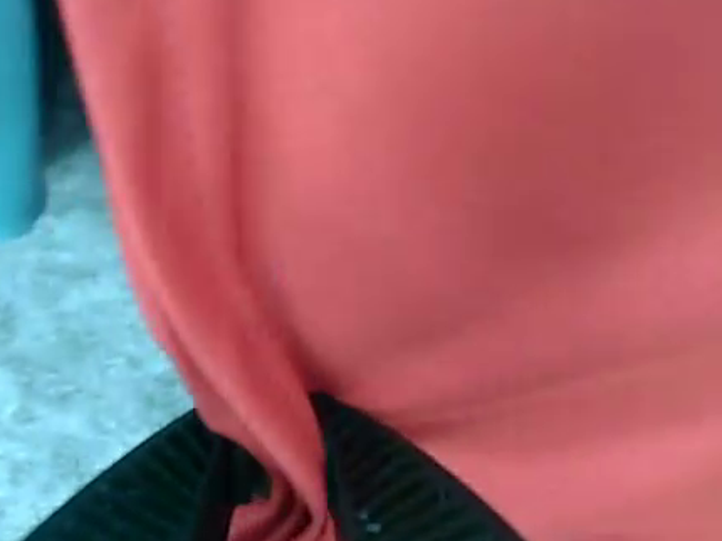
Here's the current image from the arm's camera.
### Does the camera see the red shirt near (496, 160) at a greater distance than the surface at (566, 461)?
No.

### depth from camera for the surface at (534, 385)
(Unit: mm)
About 112 mm.

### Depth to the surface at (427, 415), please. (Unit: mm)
About 116 mm.

